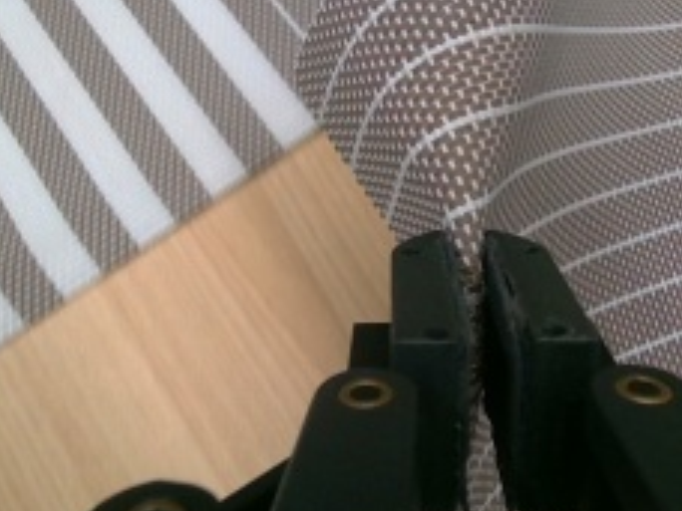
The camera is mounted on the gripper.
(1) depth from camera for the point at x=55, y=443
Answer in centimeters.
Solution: Estimated at 17.3 centimeters.
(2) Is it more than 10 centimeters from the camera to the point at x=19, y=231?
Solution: yes
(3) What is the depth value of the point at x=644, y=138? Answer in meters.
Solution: 0.129 meters, roughly.
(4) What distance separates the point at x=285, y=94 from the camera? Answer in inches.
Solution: Somewhere near 7.3 inches.
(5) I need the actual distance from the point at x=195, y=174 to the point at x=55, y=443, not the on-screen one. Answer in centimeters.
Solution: 7.7 centimeters or so.
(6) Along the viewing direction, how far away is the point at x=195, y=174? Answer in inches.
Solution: 7.2 inches or so.
